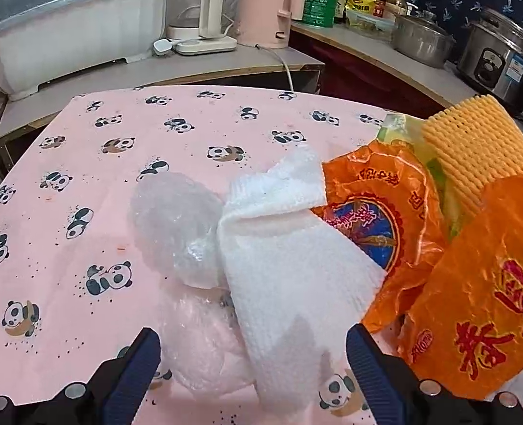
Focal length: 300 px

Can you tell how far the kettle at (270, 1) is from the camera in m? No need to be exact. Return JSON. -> {"value_m": 0.58}
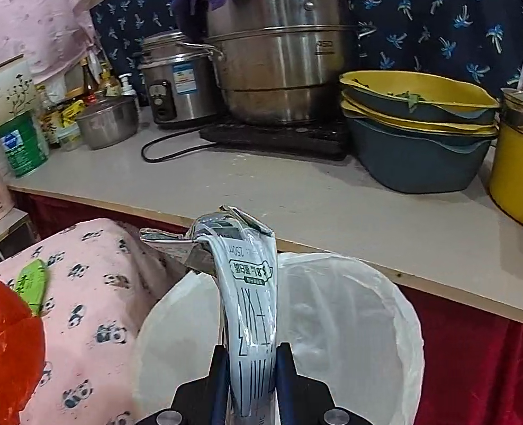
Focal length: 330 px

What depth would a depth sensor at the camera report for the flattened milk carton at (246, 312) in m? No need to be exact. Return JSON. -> {"value_m": 0.11}
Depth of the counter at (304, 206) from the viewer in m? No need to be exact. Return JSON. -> {"value_m": 0.42}
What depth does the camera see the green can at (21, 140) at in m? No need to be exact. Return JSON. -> {"value_m": 0.79}
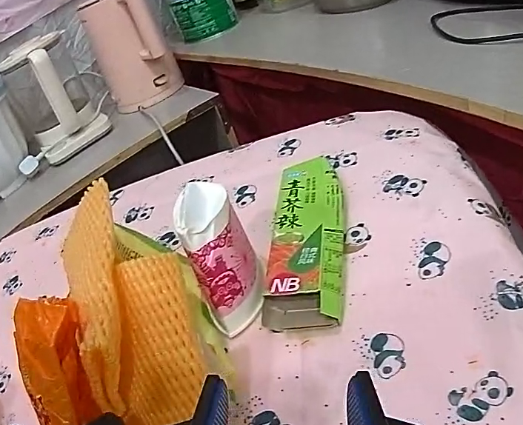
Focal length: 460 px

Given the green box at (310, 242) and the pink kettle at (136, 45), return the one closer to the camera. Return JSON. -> {"value": "green box"}
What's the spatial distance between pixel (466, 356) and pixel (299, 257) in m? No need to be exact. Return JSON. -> {"value_m": 0.14}
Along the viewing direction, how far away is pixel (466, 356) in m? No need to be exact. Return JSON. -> {"value_m": 0.24}
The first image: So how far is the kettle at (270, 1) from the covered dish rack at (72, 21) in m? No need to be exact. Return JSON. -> {"value_m": 0.44}
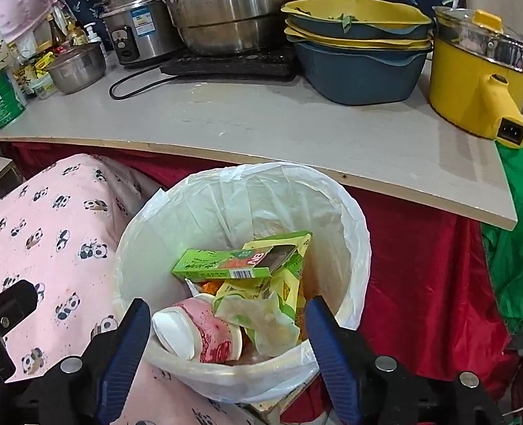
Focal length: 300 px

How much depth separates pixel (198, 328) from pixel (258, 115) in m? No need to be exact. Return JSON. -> {"value_m": 0.17}
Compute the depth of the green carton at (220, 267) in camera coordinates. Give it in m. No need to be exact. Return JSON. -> {"value_m": 0.32}
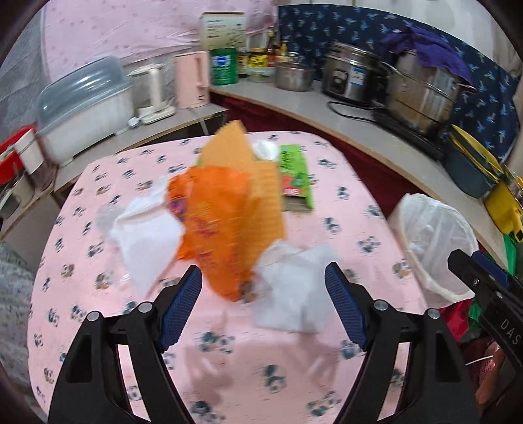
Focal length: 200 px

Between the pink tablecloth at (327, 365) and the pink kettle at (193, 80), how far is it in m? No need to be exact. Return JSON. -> {"value_m": 0.89}
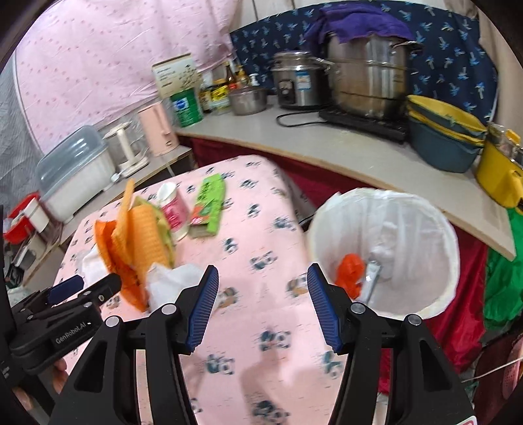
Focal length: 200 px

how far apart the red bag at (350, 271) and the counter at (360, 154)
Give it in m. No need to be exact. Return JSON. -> {"value_m": 0.27}
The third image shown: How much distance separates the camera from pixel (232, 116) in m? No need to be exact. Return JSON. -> {"value_m": 0.98}
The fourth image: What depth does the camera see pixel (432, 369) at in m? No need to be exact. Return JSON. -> {"value_m": 0.52}
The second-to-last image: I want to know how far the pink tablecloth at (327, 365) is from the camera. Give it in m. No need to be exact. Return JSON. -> {"value_m": 0.16}
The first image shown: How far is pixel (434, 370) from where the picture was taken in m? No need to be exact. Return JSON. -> {"value_m": 0.13}
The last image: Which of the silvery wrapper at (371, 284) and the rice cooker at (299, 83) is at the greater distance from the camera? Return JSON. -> {"value": "rice cooker"}
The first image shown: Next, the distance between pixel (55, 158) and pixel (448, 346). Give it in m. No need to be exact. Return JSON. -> {"value_m": 0.38}
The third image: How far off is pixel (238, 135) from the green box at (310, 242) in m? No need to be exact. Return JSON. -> {"value_m": 0.68}
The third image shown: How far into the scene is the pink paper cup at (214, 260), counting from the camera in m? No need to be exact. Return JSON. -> {"value_m": 0.29}
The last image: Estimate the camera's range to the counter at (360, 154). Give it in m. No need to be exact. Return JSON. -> {"value_m": 0.42}
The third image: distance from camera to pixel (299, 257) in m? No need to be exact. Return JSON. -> {"value_m": 0.33}
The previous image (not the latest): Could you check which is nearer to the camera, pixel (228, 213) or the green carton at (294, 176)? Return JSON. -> {"value": "pixel (228, 213)"}
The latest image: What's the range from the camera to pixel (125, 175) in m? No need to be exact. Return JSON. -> {"value_m": 0.72}
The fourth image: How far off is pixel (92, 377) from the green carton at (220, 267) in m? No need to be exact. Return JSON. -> {"value_m": 0.26}
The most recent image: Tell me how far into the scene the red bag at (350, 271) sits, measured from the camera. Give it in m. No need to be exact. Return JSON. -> {"value_m": 0.35}
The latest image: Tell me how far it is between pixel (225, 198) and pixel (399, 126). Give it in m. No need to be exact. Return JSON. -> {"value_m": 0.51}
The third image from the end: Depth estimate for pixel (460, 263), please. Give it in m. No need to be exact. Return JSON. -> {"value_m": 0.43}
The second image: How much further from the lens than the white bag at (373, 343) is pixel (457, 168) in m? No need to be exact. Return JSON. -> {"value_m": 0.07}
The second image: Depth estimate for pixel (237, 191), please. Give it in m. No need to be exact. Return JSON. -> {"value_m": 0.47}
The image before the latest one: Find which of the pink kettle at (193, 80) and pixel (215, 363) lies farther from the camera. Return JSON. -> {"value": "pink kettle at (193, 80)"}
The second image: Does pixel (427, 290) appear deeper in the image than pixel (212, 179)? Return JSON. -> {"value": false}
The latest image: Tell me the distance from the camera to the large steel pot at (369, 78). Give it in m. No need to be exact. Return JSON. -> {"value_m": 0.38}
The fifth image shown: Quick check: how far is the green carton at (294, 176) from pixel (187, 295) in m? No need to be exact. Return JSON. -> {"value_m": 0.29}
